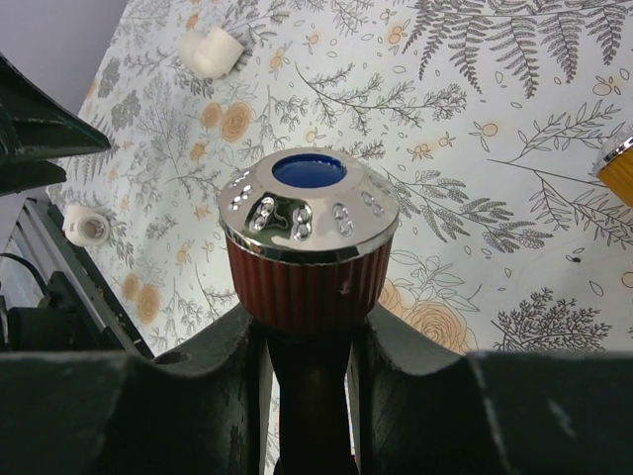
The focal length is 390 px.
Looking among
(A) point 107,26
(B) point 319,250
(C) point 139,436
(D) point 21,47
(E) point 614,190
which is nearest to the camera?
(C) point 139,436

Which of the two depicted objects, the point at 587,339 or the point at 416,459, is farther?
the point at 587,339

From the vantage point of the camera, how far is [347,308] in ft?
0.262

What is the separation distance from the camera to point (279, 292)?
0.246 ft

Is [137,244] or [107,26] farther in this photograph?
[107,26]

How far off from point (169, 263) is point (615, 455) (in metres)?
0.392

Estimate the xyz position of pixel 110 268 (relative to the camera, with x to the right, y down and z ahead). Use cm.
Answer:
(-23.7, 3.4, 44.6)

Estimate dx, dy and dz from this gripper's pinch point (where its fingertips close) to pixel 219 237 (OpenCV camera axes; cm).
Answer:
(-8.4, -1.9, 19.9)

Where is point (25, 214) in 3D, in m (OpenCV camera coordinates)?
(-0.475, -0.040, 0.629)

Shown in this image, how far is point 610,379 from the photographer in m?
0.033

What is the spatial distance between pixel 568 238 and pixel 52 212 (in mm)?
671

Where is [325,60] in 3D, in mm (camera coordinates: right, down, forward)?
(9, -145, 314)

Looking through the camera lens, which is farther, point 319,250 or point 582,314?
point 582,314

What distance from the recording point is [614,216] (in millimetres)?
187

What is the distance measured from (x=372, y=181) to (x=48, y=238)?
0.622m

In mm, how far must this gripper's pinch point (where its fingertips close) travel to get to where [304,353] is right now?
60

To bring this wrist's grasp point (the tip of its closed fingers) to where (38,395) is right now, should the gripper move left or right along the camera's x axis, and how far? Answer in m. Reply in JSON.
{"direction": "left", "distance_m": 0.021}

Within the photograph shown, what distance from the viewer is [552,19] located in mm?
221

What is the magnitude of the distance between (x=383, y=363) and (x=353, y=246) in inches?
0.83

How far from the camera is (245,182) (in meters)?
0.080

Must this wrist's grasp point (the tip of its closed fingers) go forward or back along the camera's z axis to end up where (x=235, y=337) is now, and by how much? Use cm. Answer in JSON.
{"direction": "back", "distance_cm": 6.2}

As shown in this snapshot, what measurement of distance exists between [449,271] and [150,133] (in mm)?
378

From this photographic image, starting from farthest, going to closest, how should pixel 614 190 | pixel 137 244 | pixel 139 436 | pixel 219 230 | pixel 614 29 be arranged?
pixel 137 244, pixel 219 230, pixel 614 29, pixel 614 190, pixel 139 436

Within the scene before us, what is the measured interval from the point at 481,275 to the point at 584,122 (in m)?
0.096

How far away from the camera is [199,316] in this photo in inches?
13.60

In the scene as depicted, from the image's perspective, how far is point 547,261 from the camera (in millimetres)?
200

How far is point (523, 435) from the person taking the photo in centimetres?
3.0
